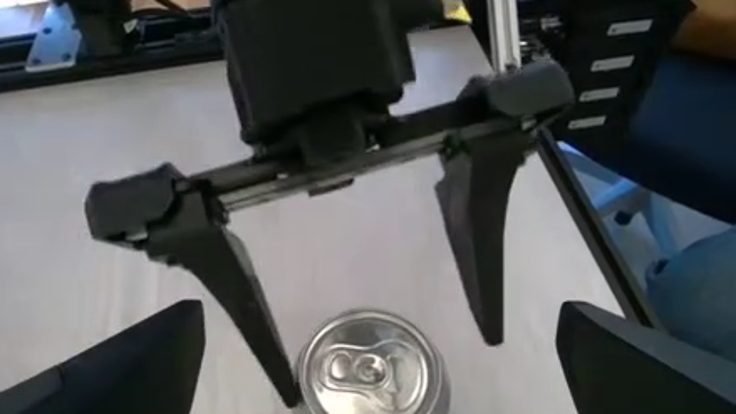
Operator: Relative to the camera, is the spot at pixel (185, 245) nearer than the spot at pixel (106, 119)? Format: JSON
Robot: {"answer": true}
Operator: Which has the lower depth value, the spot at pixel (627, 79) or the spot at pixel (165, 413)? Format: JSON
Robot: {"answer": "spot at pixel (165, 413)"}
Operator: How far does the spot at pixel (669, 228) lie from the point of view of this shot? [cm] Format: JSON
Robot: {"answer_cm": 114.1}
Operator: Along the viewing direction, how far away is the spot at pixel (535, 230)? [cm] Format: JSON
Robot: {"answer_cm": 40.3}
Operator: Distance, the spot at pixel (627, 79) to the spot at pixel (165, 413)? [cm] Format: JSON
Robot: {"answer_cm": 68.0}
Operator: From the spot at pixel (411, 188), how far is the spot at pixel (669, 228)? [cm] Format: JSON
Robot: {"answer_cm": 91.1}
